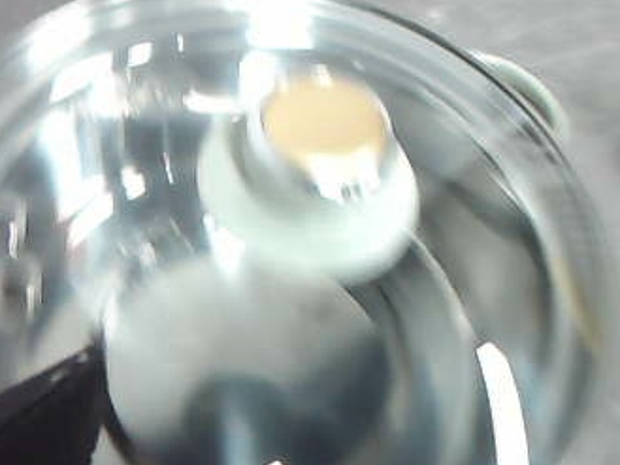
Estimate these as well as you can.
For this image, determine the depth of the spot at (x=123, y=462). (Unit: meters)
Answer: The spot at (x=123, y=462) sits about 0.338 meters away.
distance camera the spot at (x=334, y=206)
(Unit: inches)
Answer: Somewhere near 10.1 inches.
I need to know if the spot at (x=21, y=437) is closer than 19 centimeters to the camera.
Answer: Yes
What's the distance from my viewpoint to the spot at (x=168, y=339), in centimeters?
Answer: Close to 40.6 centimeters.
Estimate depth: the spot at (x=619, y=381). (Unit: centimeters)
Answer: 44.9 centimeters, roughly.
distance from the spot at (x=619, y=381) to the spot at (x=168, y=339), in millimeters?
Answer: That's roughly 236 millimeters.
